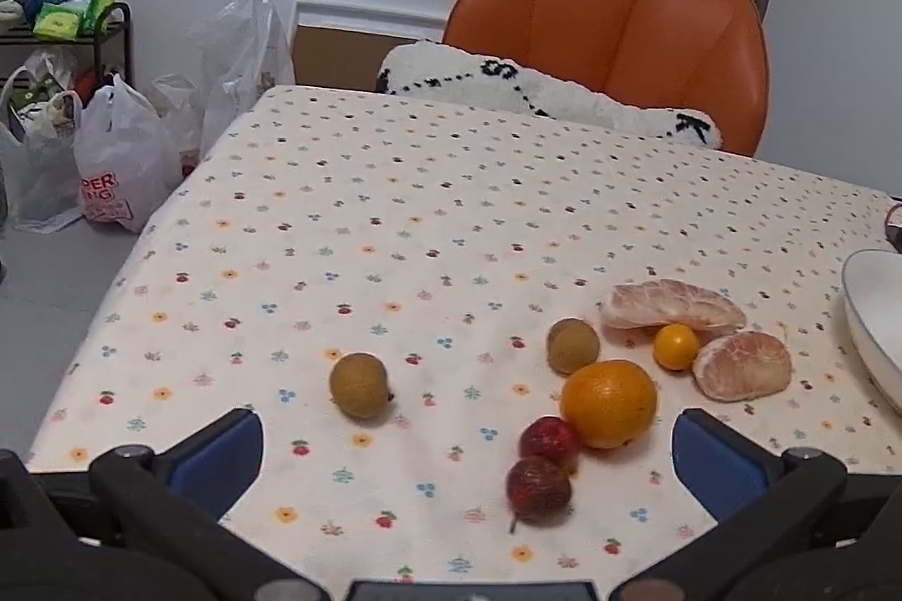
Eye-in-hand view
Operator: Centring the small yellow-orange fruit at pixel (676, 347) horizontally in the frame: does it need to travel right or left?
Robot: Left
Operator: Would a 0.06 metres gap between the fingers be too small for the brown round fruit at pixel (359, 386)? Return a boolean.
Robot: False
Operator: For the large orange at pixel (608, 403), the stationary target, which direction must the brown round fruit at pixel (359, 386) be moved horizontally in the image?
Robot: Right
